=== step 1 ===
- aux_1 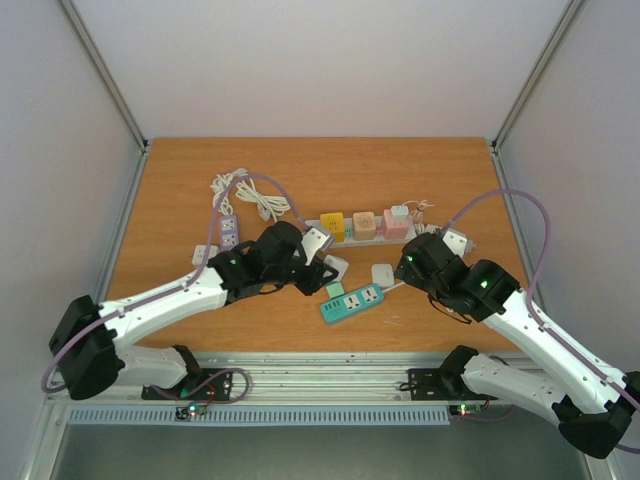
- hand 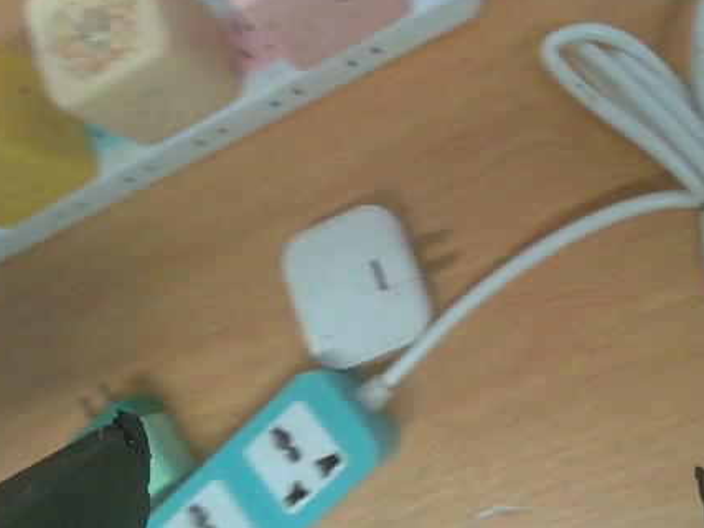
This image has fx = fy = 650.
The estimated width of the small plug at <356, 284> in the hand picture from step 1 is 6 cm.
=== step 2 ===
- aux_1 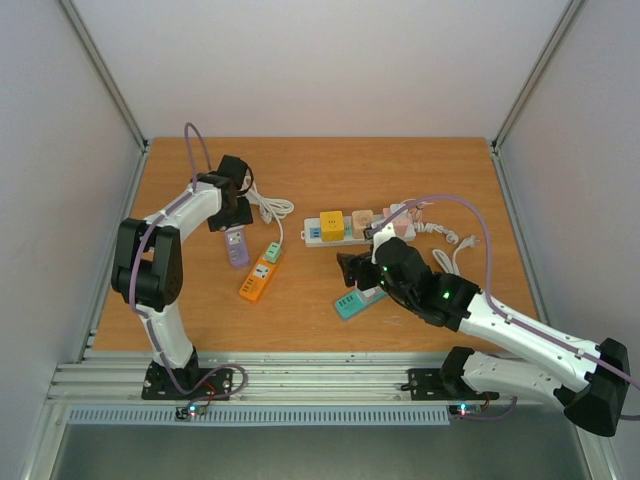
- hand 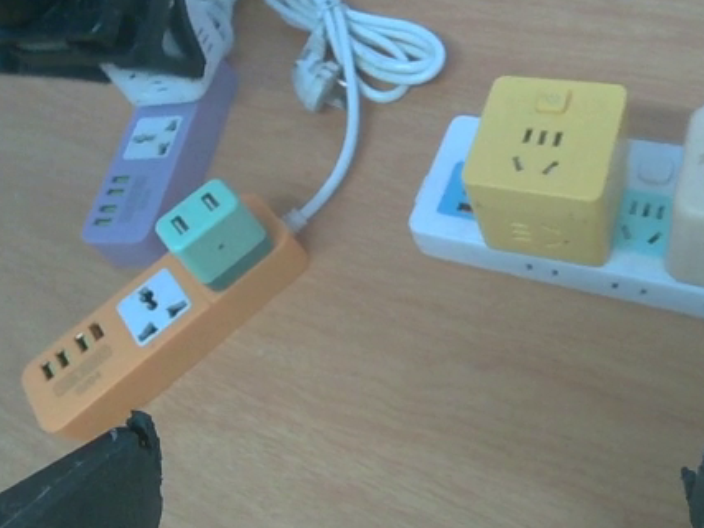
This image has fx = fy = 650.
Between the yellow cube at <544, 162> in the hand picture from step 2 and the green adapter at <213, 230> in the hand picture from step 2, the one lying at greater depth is the green adapter.
